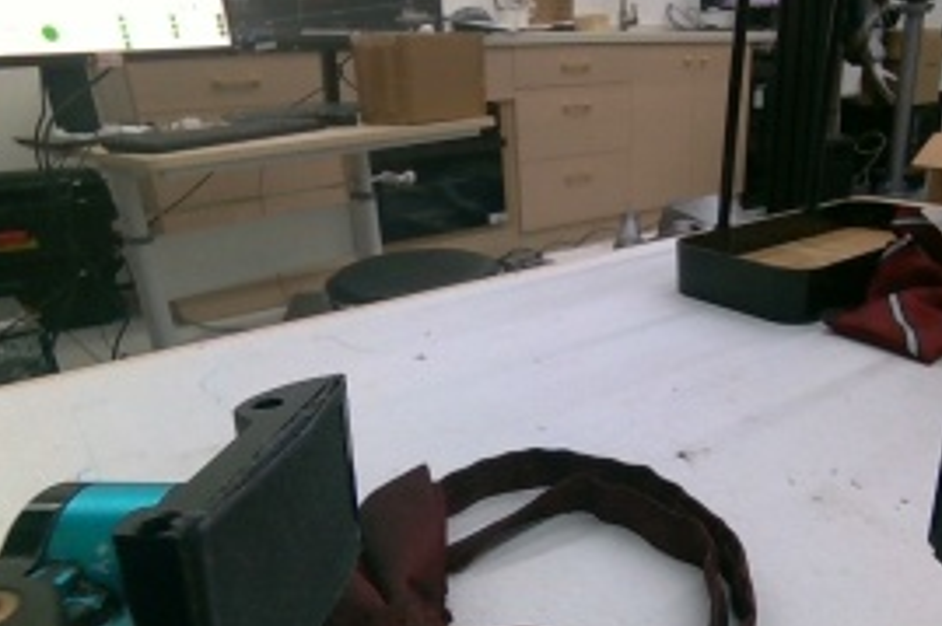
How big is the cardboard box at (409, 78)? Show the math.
Actual size ~ 27.3 cm
Opposite edges: (358, 78), (485, 78)
Size in the image = 485 - 358 = 127 px
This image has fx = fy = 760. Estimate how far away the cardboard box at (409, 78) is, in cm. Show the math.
Distance from the camera = focal length * actual size / size in the image = 760 * 27.3 / 127 = 163.4 cm
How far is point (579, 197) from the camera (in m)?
3.09
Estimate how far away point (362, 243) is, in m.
2.03
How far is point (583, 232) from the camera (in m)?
3.16
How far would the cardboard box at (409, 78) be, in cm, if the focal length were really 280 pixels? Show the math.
Distance from the camera = focal length * actual size / size in the image = 280 * 27.3 / 127 = 60.2 cm
